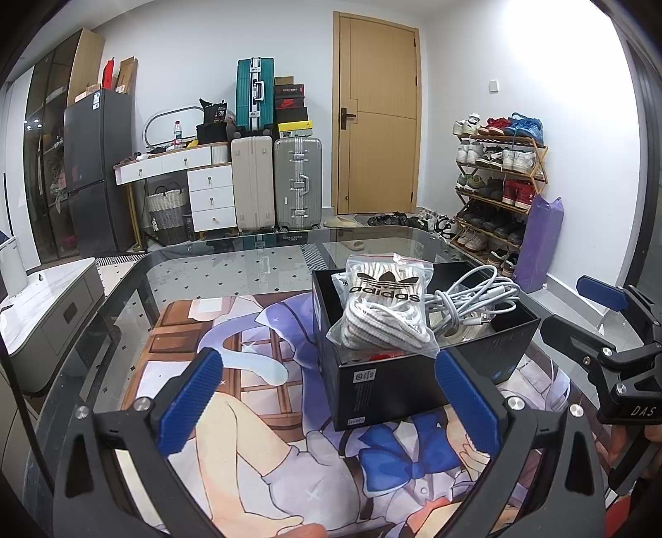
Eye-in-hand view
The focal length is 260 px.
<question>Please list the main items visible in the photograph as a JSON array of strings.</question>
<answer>["glass table", "printed mat", "black box", "clear plastic bag", "white cords", "suitcases", "door", "shoe rack", "shoes", "refrigerator", "white desk with drawers", "mirror", "grippers"]</answer>
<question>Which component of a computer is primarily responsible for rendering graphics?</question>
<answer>The graphics processing unit (GPU)</answer>
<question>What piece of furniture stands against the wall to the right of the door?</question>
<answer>A shoe rack</answer>
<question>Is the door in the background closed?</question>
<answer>Yes, the door is closed.</answer>
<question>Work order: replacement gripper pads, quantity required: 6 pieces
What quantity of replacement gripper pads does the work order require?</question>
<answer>6 pieces</answer>
<question>How much more depth does pixel (426, 197) have than the black open box at (385, 389)?</question>
<answer>roughly 2.32 m</answer>
